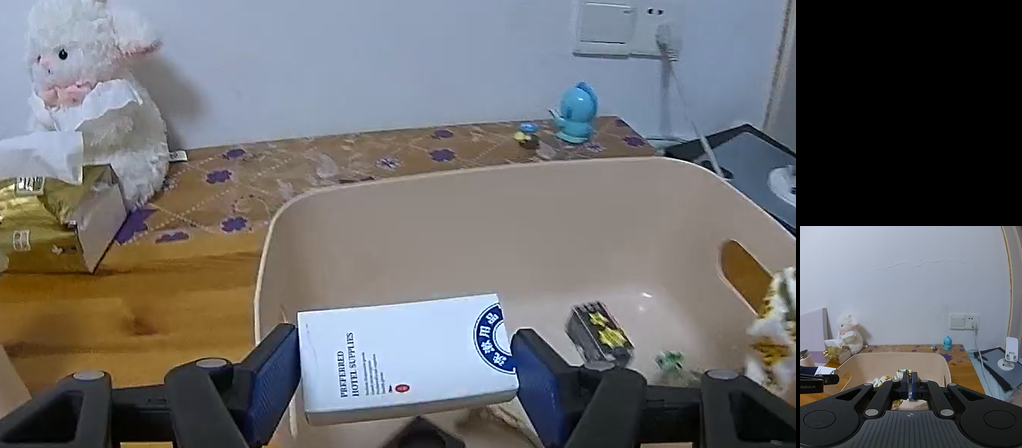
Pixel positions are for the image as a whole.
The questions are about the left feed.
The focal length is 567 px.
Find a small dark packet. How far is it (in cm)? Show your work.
Pixel: (601, 342)
Opposite edges: (578, 351), (618, 325)
Size in the image = √((618 − 578)² + (351 − 325)²) = 48 px
Real size ≈ 3.1 cm
Distance from the camera = focal length × real size / size in the image = 567 × 3.1 / 48 = 36.6 cm
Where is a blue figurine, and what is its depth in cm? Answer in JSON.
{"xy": [578, 115], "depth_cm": 63.8}
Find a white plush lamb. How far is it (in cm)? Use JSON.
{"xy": [93, 88], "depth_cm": 48.5}
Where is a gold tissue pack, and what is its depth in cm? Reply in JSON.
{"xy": [44, 221], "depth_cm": 42.9}
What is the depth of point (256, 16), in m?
0.592
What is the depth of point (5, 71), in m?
0.550
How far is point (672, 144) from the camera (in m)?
0.761
